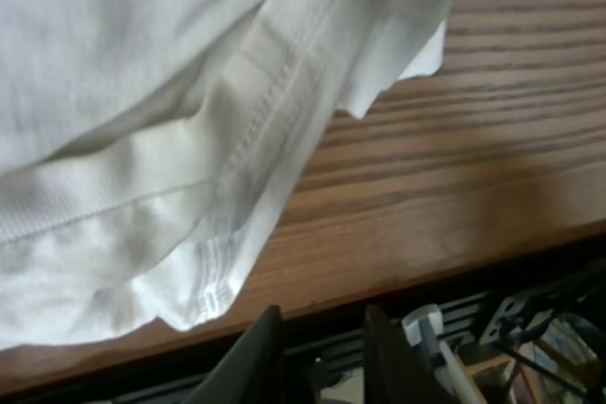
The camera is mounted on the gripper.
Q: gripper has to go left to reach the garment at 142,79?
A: yep
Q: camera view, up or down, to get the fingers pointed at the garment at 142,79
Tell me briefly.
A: Should be up.
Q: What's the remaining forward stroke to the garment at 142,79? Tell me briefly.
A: Approximately 4.3 cm.
